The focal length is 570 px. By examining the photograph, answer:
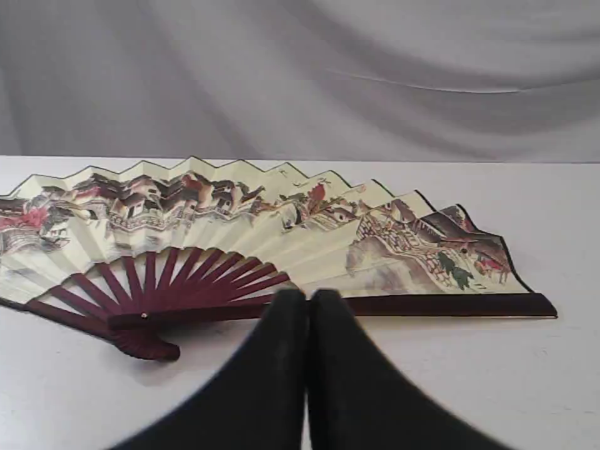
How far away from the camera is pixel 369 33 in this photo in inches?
52.49

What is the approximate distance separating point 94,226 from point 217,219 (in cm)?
11.6

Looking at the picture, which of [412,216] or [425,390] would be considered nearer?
[425,390]

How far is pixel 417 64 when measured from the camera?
4.500ft

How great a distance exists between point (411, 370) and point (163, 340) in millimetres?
173

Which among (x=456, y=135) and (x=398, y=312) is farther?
(x=456, y=135)

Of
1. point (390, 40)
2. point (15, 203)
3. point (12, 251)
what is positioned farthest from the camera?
point (390, 40)

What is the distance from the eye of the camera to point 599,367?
397 mm

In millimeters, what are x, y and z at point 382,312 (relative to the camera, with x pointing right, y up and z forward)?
(63, -66, 433)

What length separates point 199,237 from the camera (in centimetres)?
52.6

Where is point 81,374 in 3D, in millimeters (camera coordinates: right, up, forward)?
(-145, -99, 387)

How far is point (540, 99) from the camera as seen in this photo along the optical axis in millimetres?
1419

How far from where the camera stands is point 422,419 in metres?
0.069

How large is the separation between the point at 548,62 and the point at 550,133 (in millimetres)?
193

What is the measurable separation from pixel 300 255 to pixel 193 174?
0.203m

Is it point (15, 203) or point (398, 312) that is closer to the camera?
point (398, 312)

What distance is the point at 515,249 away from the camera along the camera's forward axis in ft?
1.721

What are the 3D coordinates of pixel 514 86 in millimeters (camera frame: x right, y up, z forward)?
(537, 348, 1401)

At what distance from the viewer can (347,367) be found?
0.083 meters

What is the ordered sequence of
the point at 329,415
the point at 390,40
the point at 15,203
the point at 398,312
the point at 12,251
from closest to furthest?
1. the point at 329,415
2. the point at 398,312
3. the point at 12,251
4. the point at 15,203
5. the point at 390,40

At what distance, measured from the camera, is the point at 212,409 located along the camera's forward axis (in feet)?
0.233

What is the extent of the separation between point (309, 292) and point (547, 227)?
270 millimetres

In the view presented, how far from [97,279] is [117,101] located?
1045 mm
